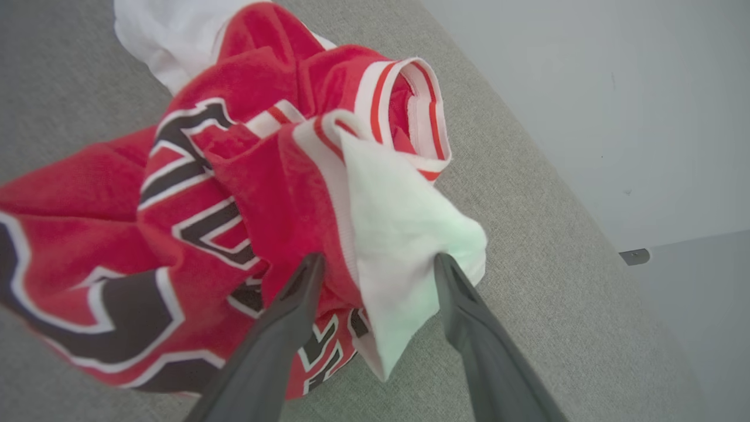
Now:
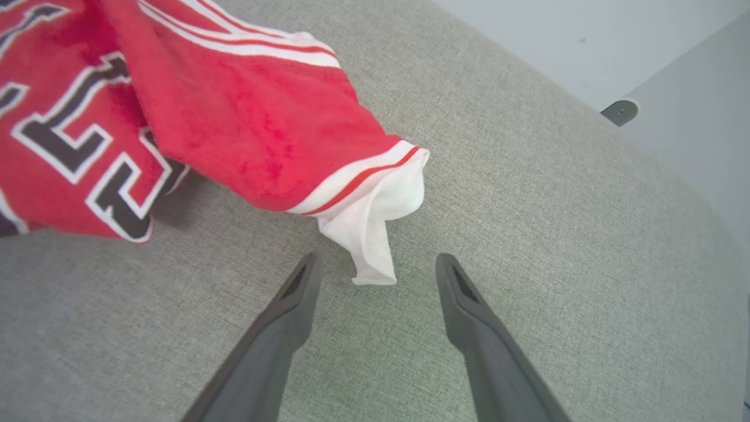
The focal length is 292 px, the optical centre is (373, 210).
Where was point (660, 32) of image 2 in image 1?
[694, 210]
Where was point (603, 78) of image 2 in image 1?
[631, 226]
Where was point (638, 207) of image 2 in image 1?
[649, 372]
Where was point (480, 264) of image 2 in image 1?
hidden
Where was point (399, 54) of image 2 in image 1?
[500, 183]
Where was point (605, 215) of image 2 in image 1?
[624, 376]
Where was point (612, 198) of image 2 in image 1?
[632, 360]
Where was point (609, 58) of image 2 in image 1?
[643, 213]
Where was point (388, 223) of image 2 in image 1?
hidden
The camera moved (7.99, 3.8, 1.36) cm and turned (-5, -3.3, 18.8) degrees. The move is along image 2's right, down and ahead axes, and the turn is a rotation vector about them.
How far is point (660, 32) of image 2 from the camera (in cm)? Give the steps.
Match in image 1: (694, 210)
Lens distortion: too large to triangulate
Depth ≈ 31.5 cm
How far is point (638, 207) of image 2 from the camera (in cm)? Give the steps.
Match in image 1: (649, 372)
Lens distortion: too large to triangulate
Depth ≈ 23.5 cm
